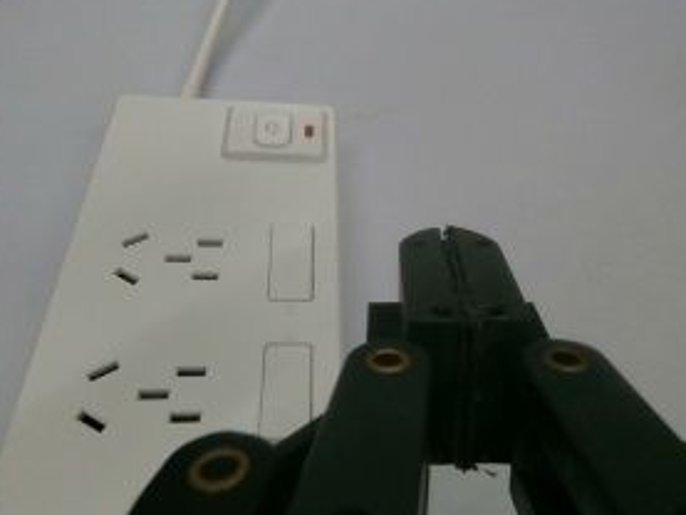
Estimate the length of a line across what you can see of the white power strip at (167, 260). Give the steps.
Physical size ≈ 8.8 cm
Endpoints: (74, 230), (337, 317)
Apparent size = √((337 − 74)² + (317 − 230)²) = 277 px
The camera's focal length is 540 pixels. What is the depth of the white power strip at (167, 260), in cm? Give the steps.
Depth = focal length × physical size ÷ apparent size = 540 × 8.8 ÷ 277 = 17.2 cm
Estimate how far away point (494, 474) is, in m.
0.16
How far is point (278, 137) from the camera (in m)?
0.20
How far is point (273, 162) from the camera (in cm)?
19.7
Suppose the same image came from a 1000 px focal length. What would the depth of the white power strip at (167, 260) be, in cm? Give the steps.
Depth = focal length × physical size ÷ apparent size = 1000 × 8.8 ÷ 277 = 31.8 cm
